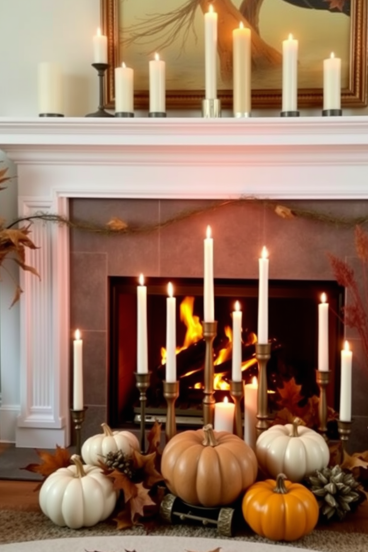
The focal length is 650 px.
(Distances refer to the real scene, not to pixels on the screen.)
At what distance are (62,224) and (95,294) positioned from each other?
0.25 m

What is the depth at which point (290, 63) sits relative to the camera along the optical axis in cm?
193

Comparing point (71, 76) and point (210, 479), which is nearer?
point (210, 479)

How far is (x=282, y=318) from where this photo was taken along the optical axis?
7.32ft

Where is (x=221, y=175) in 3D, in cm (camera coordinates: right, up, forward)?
(11, 31, 200)

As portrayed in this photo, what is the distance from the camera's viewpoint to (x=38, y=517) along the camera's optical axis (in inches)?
63.9

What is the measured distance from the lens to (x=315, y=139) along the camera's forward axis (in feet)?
6.20

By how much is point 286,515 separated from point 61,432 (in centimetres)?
97

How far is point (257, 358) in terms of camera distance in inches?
59.6

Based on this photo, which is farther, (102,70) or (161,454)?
(102,70)

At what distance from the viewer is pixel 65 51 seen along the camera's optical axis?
2.15 metres

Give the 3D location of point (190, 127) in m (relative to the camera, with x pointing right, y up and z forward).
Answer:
(0.02, 0.44, 1.91)

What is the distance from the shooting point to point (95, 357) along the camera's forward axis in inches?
85.2

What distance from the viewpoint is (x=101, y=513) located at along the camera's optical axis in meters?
1.53

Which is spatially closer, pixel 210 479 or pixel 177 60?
pixel 210 479

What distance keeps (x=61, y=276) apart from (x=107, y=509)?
0.82 metres

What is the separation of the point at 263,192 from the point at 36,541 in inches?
52.8

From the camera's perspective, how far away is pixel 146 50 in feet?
6.87

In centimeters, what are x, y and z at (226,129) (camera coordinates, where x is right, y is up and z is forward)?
(13, 43, 190)

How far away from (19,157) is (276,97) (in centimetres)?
84

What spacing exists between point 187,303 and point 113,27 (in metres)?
0.94
